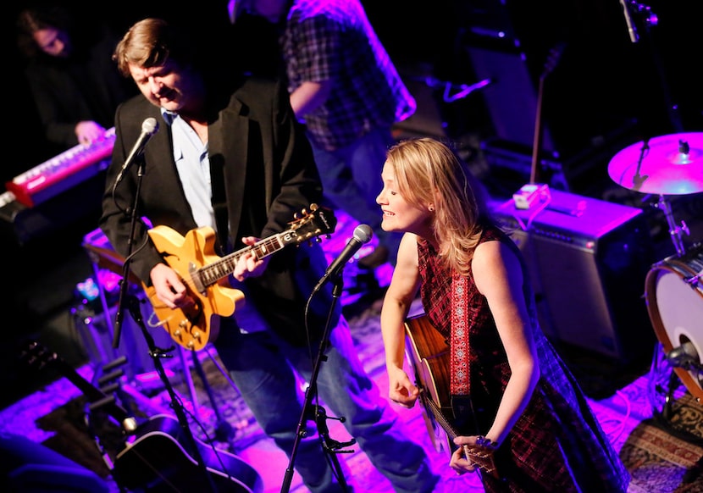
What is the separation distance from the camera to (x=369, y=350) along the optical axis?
17.5 ft

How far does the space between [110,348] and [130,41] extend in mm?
2991

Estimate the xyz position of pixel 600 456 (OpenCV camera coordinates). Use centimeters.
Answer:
(88, 74, 279)

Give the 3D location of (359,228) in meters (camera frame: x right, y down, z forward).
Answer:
(0.03, -0.06, 2.51)

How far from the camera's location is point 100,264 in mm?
4992

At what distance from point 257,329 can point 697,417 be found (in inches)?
90.3

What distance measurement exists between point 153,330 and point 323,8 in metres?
2.51

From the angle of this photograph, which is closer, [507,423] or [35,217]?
[507,423]

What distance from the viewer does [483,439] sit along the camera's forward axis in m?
2.55

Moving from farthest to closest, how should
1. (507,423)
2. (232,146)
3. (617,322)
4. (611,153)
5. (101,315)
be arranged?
(611,153) > (101,315) > (617,322) > (232,146) > (507,423)

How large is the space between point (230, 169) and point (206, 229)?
0.29 m

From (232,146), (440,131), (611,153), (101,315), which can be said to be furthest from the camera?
(440,131)

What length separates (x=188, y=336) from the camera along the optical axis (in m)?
3.70

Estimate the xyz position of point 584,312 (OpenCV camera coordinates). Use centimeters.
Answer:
(136, 38, 458)

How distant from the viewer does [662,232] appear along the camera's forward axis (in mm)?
5457

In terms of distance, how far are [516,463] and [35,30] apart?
5011 millimetres

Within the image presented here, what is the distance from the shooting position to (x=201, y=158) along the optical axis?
134 inches

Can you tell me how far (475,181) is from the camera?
271cm

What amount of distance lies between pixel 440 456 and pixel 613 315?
4.12 ft

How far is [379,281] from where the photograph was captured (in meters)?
5.98

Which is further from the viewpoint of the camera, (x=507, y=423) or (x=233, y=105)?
(x=233, y=105)

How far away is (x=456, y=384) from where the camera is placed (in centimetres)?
269

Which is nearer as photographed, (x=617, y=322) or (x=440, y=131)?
(x=617, y=322)
